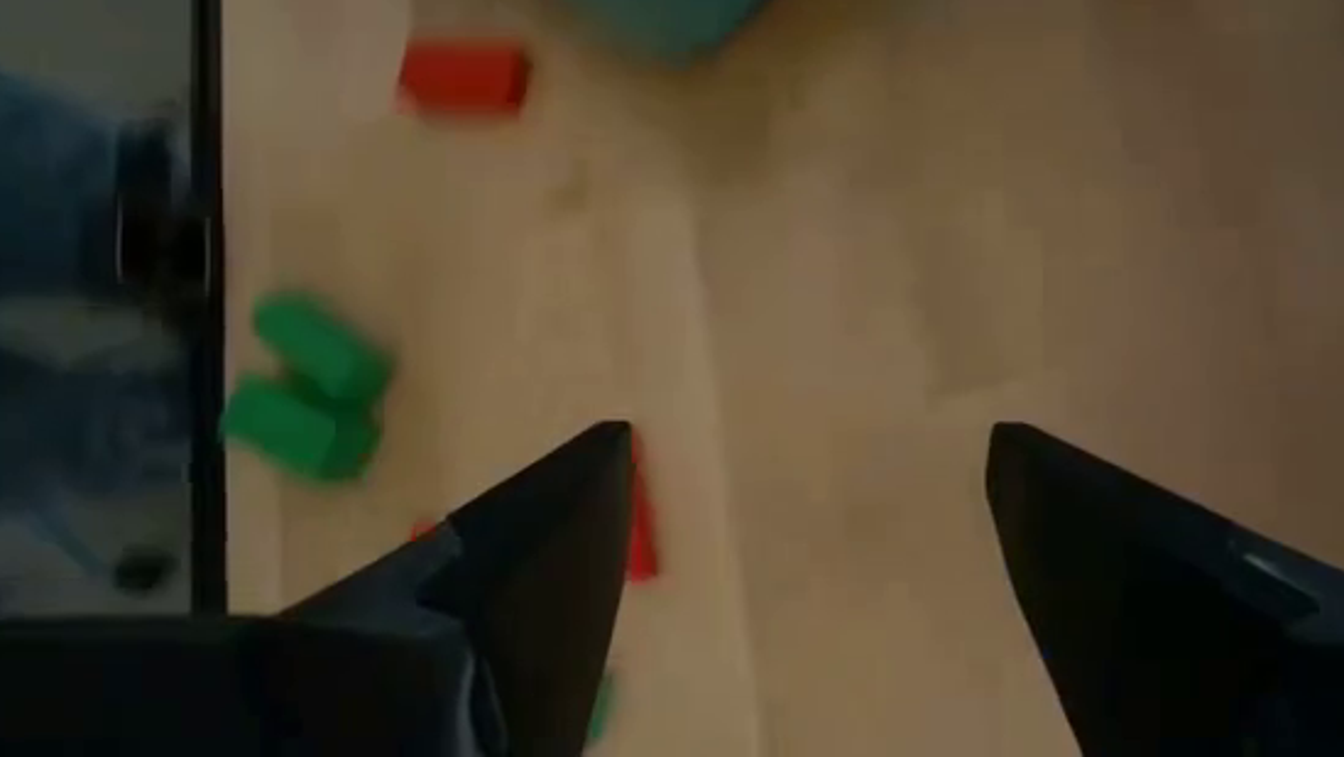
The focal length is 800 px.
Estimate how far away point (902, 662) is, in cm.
29.1
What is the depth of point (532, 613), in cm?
7.1
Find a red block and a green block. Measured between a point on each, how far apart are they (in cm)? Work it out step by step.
Red block: at (466, 74), depth ≈ 36.9 cm
Green block: at (324, 351), depth ≈ 34.9 cm
Offset in the image plane ≈ 14.0 cm
Depth offset = 36.9 - 34.9 = 2.0 cm
Distance = √(offset in the image plane² + depth offset²) = √(14.0² + 2.0²) = 14.1 cm
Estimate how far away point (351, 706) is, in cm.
4.4
